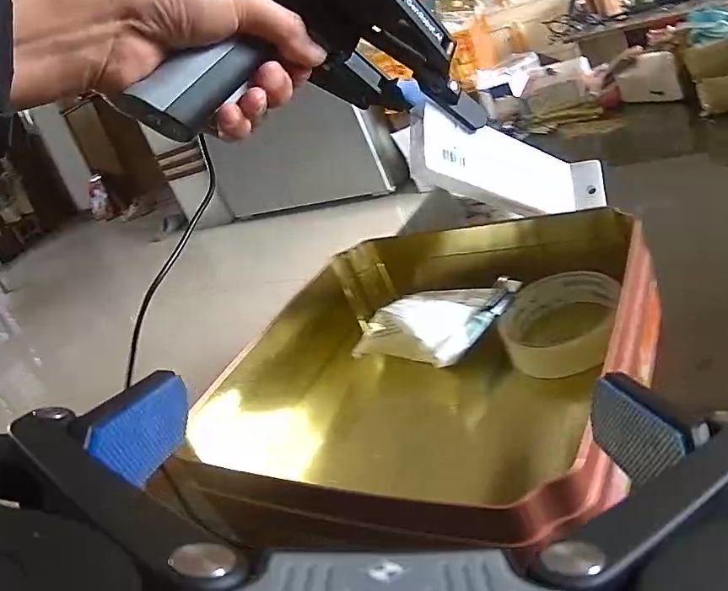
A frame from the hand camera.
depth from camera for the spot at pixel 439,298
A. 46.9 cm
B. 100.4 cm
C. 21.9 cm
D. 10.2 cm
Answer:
A.
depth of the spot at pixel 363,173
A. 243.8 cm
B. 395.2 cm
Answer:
A.
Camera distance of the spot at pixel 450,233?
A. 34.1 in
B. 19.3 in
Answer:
B.
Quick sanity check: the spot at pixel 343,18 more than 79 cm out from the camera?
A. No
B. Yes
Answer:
A.
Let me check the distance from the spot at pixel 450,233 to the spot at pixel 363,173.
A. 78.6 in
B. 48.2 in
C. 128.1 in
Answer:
A.
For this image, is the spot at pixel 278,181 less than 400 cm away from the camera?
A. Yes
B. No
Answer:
A.
